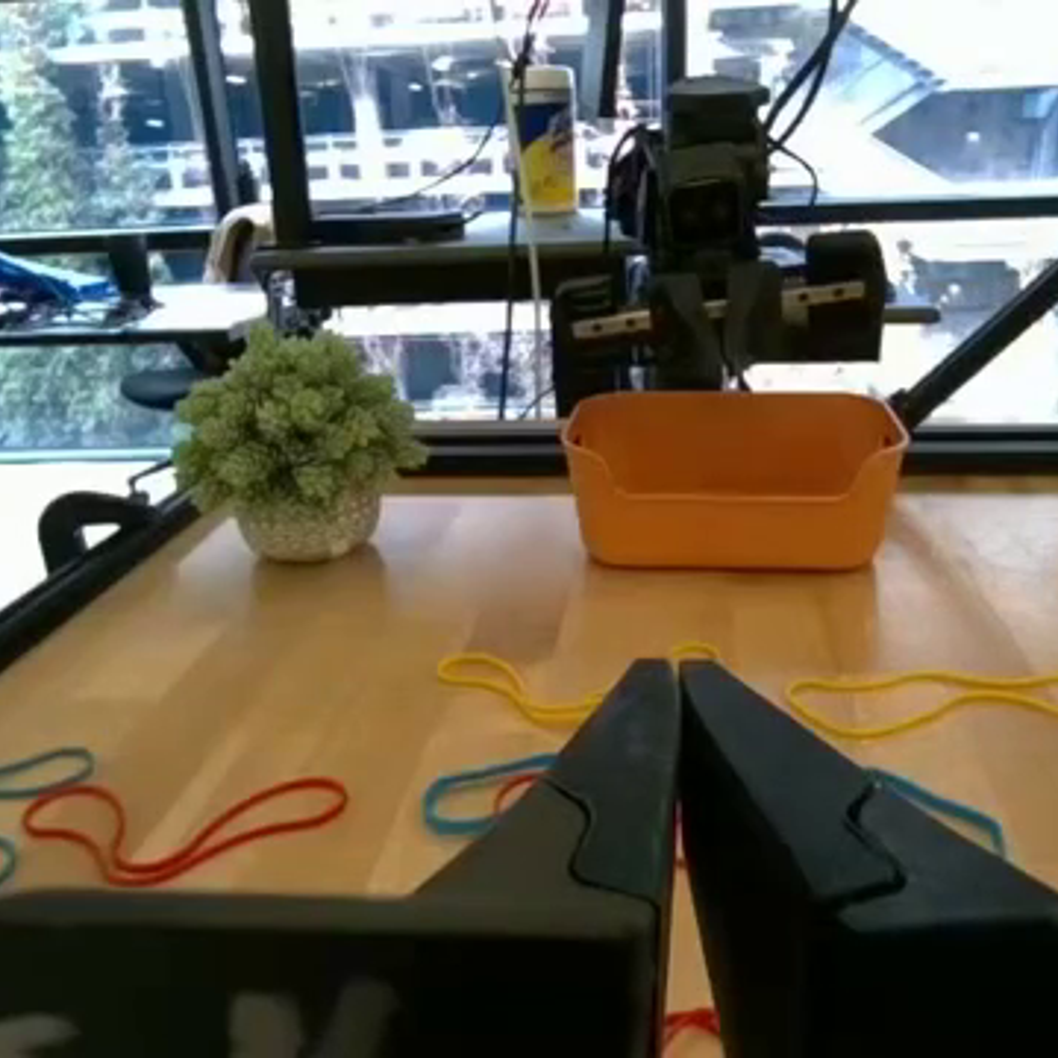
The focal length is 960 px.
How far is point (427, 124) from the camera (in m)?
2.752
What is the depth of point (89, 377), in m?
3.530
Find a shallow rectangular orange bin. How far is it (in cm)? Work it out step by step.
Position in the image: (715, 504)
Opposite edges: (571, 480), (894, 480)
Apparent size = 894 - 571 = 323 px
True size: about 18.4 cm
Distance from the camera = focal length * true size / apparent size = 960 * 18.4 / 323 = 54.7 cm
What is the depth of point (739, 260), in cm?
55.7
